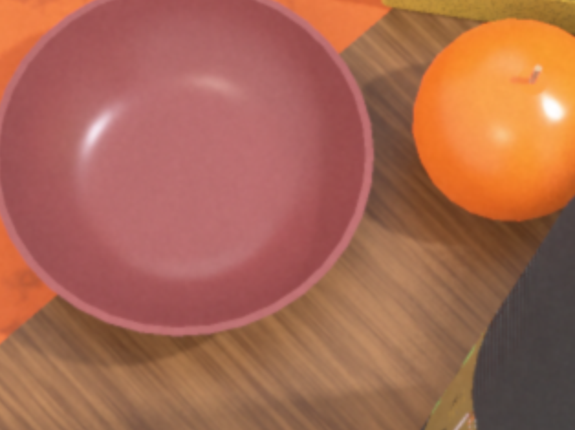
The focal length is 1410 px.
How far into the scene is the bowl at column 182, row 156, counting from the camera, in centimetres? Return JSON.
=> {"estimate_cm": 55.8}
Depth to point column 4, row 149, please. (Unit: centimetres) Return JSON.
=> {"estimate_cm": 52.4}
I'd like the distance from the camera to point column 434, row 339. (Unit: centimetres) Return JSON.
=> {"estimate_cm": 54.0}
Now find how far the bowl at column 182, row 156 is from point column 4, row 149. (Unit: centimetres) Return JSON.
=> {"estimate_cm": 7.2}
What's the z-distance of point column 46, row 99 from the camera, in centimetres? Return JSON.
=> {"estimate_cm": 54.3}
